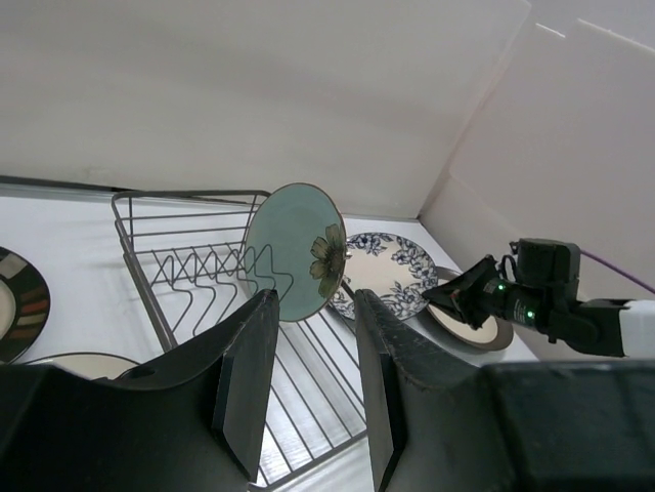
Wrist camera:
How far does the green plate at (297, 251) sit to either side of the jaws? Round it. Answer in a sentence. -> It comes to 4 centimeters left.
Along the gripper's forward direction, how far do the fingertips have left to the green plate at (297, 251)? Round it. Tell me briefly. -> Close to 28 centimeters.
